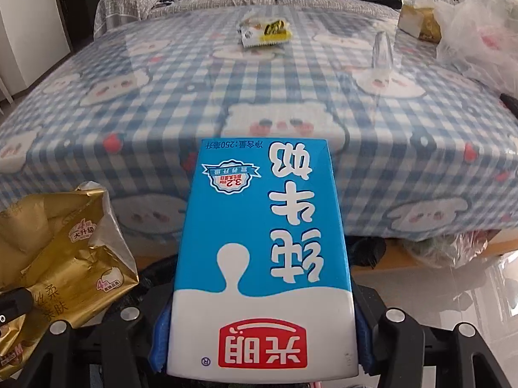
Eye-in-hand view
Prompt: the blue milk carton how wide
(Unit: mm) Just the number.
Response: 61

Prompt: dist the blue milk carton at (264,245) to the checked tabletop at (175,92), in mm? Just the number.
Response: 222

